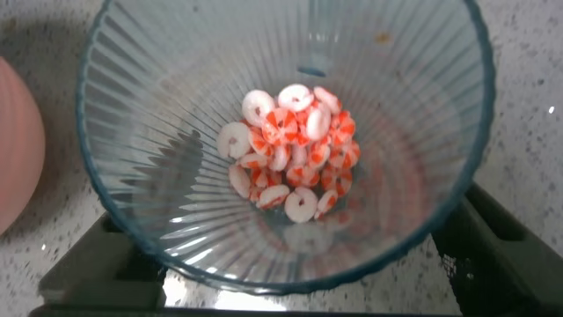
Pixel (548, 175) is how far from the camera?
A) 5.8 inches
B) 3.2 inches
=> A
Pixel (73, 56) is how far from the camera?
A) 7.5 inches
B) 3.6 inches
=> A
Pixel (518, 84) is how far from the camera?
A) 6.2 inches
B) 3.5 inches
=> A
Pixel (64, 110) is how far from the camera?
A) 13.7 inches
B) 7.2 inches
C) 26.1 inches
D) 3.8 inches
=> B
Pixel (535, 152) is how far from the camera?
A) 3.8 inches
B) 5.9 inches
=> B
Pixel (34, 206) is how far from the camera?
A) 6.9 inches
B) 4.9 inches
=> A
distance camera pixel (312, 299)
A) 3.8 inches
B) 1.6 inches
C) 2.5 inches
D) 5.9 inches
=> D
